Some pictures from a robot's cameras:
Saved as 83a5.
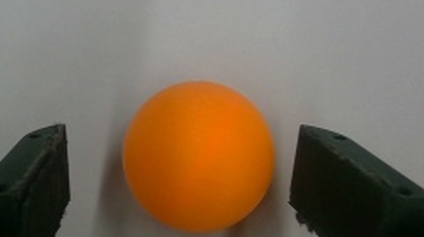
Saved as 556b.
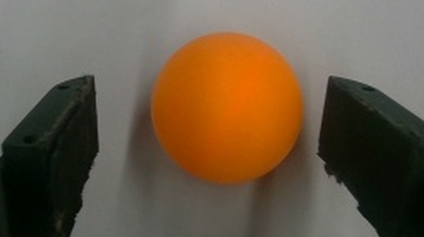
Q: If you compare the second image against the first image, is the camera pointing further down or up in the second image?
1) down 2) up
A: 1)
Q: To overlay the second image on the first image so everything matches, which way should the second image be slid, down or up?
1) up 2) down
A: 2)
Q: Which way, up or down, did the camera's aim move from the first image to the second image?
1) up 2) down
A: 2)
